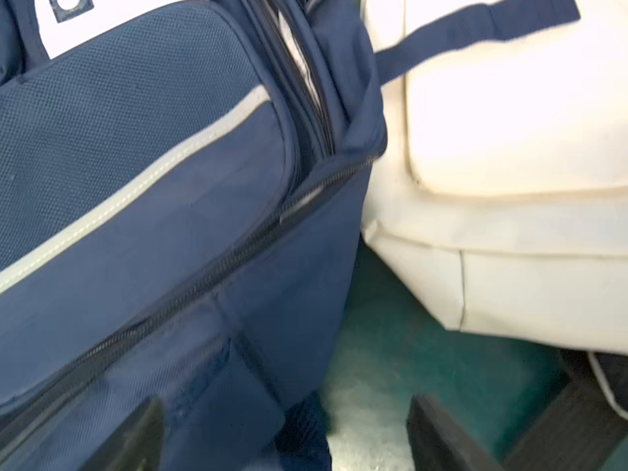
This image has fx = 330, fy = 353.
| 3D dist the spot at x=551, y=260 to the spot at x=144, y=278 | 19.8 cm. |
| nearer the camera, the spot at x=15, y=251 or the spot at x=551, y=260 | The spot at x=15, y=251. |
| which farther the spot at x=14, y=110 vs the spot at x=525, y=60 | The spot at x=525, y=60. |
